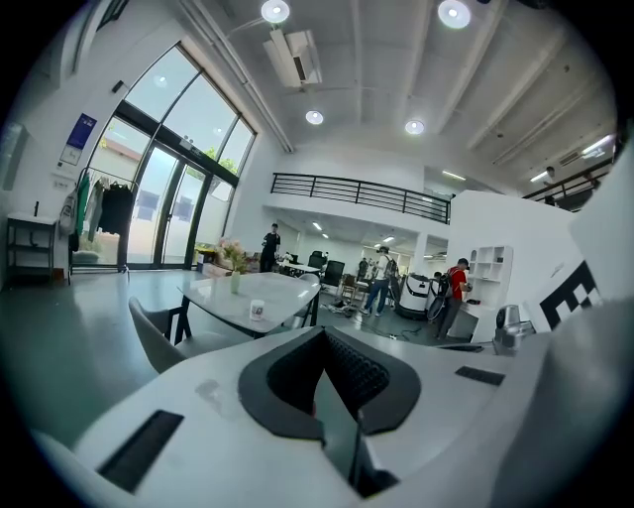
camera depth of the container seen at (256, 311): 21.7 inches
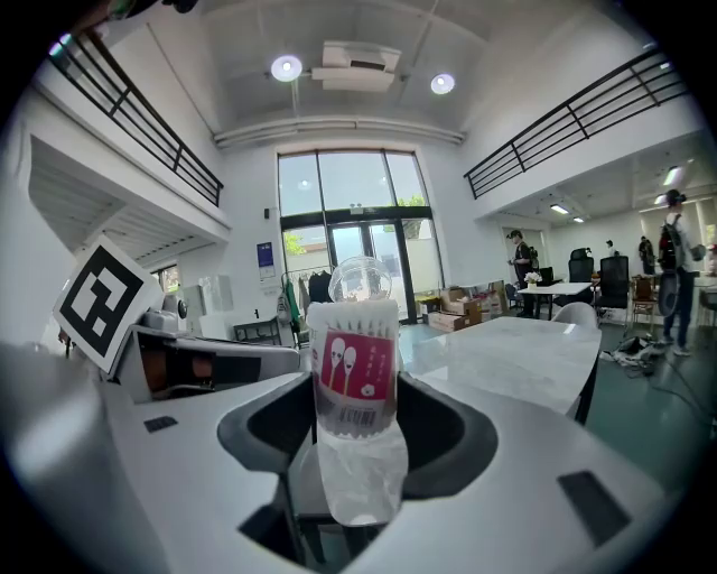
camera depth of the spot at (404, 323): 142.8 inches
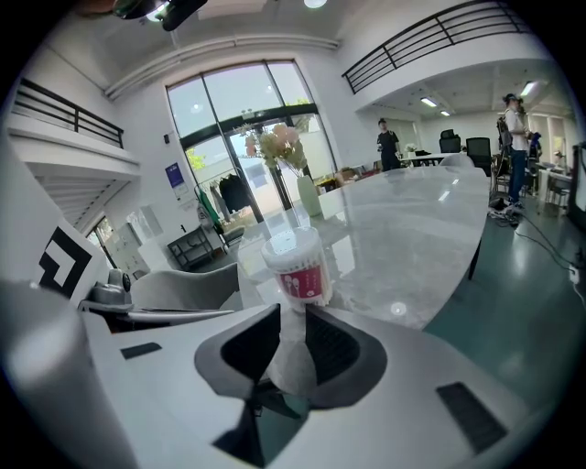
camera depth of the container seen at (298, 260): 4.5 inches
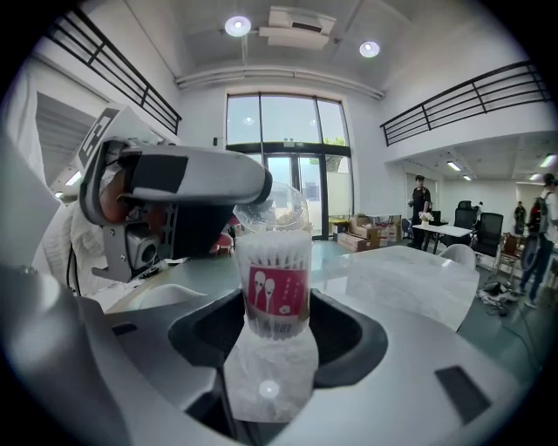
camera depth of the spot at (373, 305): 13.0 inches
